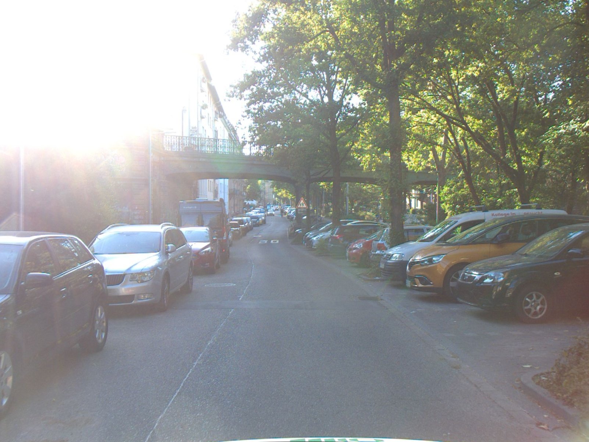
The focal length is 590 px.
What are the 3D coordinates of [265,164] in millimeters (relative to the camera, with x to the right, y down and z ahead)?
(-2457, -4519, 49707)

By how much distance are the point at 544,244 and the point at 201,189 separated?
195ft

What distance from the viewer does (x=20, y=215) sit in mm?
19716

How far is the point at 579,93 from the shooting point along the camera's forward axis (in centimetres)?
1691

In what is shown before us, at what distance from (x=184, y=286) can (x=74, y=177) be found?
916 cm

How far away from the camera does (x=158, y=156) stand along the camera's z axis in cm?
4287

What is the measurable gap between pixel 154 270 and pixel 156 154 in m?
33.2

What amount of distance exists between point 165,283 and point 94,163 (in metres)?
12.1

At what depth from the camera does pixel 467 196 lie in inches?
1573

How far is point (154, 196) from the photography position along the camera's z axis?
42.9 metres

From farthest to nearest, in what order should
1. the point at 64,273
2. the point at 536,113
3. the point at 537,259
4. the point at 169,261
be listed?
the point at 536,113 → the point at 169,261 → the point at 537,259 → the point at 64,273

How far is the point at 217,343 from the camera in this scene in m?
7.58

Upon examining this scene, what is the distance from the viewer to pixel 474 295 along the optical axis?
9452 mm

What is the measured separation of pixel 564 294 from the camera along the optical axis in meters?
8.93

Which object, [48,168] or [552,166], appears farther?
[552,166]

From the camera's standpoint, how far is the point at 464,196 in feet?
129

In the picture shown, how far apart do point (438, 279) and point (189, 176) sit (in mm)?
43652

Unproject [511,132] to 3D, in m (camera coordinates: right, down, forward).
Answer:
(12.24, -4.74, 33.29)

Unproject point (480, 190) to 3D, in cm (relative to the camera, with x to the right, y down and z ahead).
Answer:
(1222, -193, 3878)

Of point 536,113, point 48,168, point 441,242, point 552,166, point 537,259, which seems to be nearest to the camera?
point 537,259

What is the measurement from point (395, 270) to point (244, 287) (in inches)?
143

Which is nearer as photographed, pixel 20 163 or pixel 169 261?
pixel 169 261

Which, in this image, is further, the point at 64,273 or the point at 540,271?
the point at 540,271
